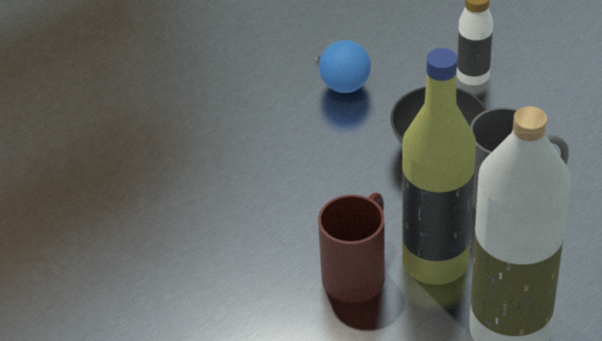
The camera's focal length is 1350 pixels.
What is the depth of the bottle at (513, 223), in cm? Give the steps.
Actual size ≈ 8.6 cm
Endpoints: (476, 221), (564, 227)
Size in pixels = √((564 − 476)² + (227 − 221)²) = 88 px
Depth = focal length × actual size / size in pixels = 1350 × 8.6 / 88 = 131.9 cm
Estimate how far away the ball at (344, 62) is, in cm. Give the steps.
Actual size ≈ 6.5 cm
Endpoints: (344, 40), (344, 92)
Size in pixels = 92 − 40 = 52 px
Depth = focal length × actual size / size in pixels = 1350 × 6.5 / 52 = 168.8 cm
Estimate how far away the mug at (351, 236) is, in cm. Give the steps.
Actual size ≈ 12.0 cm
Endpoints: (351, 195), (351, 302)
Size in pixels = 302 − 195 = 107 px
Depth = focal length × actual size / size in pixels = 1350 × 12.0 / 107 = 151.4 cm
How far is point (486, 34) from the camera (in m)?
1.68
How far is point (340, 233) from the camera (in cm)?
151.0
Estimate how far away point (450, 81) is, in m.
1.32
